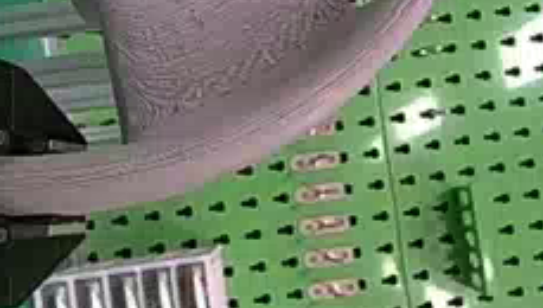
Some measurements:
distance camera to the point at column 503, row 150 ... 79.7 centimetres
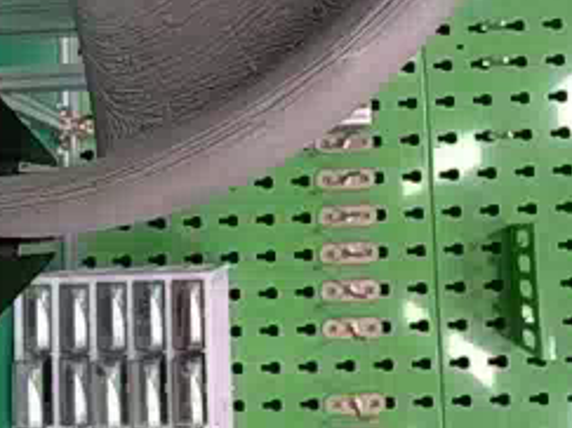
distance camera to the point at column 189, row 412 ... 52.2 centimetres
